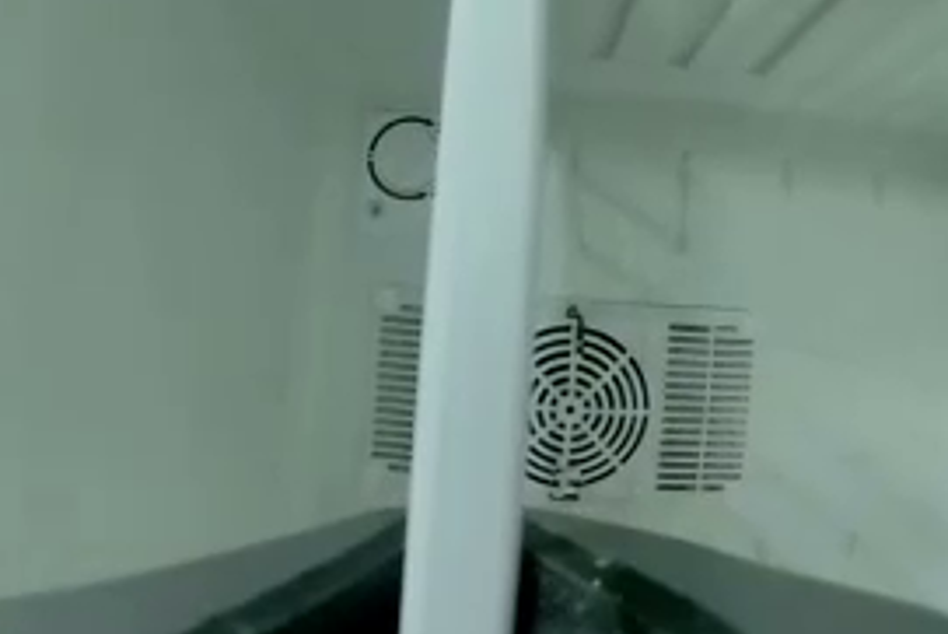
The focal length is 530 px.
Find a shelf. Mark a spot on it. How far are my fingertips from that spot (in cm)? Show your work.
Where the fingertips would meet: pixel (436, 500), depth ≈ 10.7 cm
Shelf: pixel (487, 141), depth ≈ 7.2 cm
Forward = object depth − fingertip depth = 7.2 − 10.7 = -3.5 cm
Right of the fingertips ≈ 1.0 cm
Down from the fingertips ≈ -6.8 cm
Total distance = √(forward² + right² + down²) = √((-3.5)² + 1.0² + (-6.8)²) = 7.7 cm
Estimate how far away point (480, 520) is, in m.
0.066
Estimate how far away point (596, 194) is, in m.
0.268
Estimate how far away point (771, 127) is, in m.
0.266
